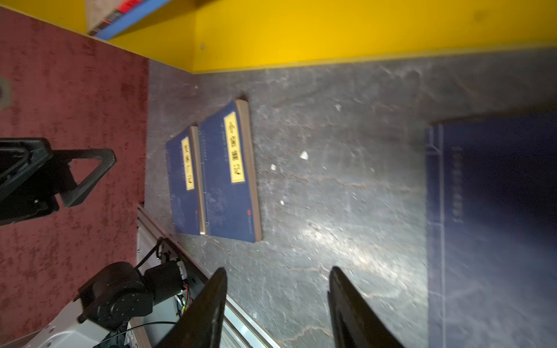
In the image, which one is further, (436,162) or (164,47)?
(164,47)

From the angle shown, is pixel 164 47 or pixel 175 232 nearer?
pixel 164 47

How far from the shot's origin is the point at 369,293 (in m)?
0.185

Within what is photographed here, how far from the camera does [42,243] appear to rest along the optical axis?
475 millimetres

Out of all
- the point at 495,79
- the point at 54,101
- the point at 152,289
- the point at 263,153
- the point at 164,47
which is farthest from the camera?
the point at 54,101

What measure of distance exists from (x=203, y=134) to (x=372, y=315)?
335mm

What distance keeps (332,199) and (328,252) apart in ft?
0.174

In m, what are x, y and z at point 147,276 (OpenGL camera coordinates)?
(-0.229, -0.182, -0.354)

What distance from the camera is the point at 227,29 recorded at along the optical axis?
0.287m

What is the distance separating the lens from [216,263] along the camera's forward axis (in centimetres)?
34.5

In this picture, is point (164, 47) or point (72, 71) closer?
point (164, 47)

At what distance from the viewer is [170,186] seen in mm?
432

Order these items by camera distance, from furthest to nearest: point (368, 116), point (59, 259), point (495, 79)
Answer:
1. point (59, 259)
2. point (368, 116)
3. point (495, 79)

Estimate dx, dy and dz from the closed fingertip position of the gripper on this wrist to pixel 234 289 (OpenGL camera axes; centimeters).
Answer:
(-6.4, -13.1, -22.0)

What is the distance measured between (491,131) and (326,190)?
127mm

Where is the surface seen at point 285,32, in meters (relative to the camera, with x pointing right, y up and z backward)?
(0.012, 0.147, -0.225)

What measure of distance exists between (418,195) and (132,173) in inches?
27.21

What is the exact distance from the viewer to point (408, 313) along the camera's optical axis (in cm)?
16.5

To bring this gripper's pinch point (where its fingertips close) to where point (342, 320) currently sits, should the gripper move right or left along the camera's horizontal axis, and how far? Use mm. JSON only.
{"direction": "right", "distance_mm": 26}

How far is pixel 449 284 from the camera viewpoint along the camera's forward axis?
14.4 centimetres

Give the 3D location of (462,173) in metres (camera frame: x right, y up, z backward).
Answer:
(0.130, -0.003, -0.136)

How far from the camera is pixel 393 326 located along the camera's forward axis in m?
0.173

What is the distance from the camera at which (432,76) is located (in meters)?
0.151

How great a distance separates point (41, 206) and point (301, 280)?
1.022ft

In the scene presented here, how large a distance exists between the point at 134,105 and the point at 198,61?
341mm

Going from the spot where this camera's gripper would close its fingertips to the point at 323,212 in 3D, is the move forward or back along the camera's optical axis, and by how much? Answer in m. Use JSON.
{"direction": "forward", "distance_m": 0.118}

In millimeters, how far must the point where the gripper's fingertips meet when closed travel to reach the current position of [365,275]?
134
